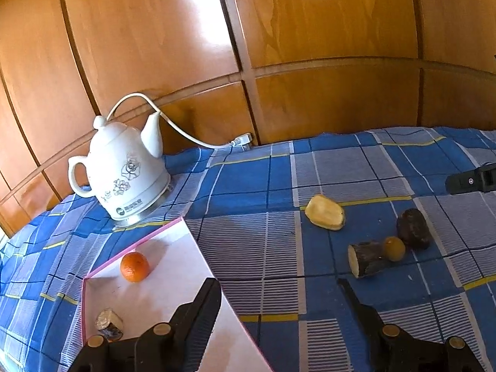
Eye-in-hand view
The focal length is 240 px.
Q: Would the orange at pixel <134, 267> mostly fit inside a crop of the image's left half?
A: Yes
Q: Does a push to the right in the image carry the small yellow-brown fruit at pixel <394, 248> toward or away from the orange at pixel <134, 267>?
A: Away from
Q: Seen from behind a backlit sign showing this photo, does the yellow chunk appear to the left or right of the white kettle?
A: Left
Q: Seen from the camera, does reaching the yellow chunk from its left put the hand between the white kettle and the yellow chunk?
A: Yes
